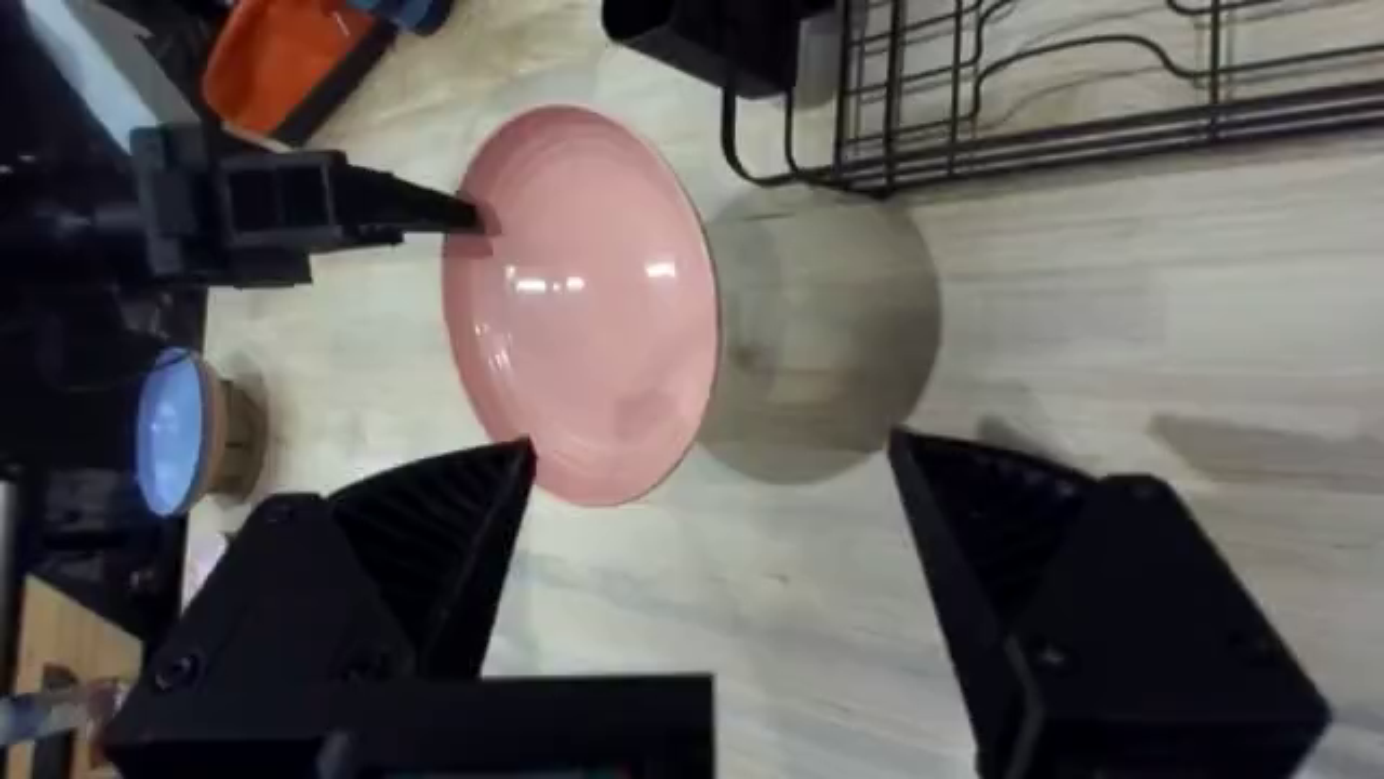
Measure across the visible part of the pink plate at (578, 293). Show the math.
True size ≈ 16.5 cm
Opposite edges: (580, 109), (580, 503)
Apparent size = 503 - 109 = 394 px
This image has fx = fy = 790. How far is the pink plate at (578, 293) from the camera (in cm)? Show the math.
Distance = focal length × true size / apparent size = 790 × 16.5 / 394 = 33.1 cm
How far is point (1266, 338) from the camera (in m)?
0.320
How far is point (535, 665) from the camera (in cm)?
56.9
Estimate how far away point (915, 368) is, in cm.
41.0
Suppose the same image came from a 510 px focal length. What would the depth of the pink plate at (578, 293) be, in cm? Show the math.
Distance = focal length × true size / apparent size = 510 × 16.5 / 394 = 21.4 cm
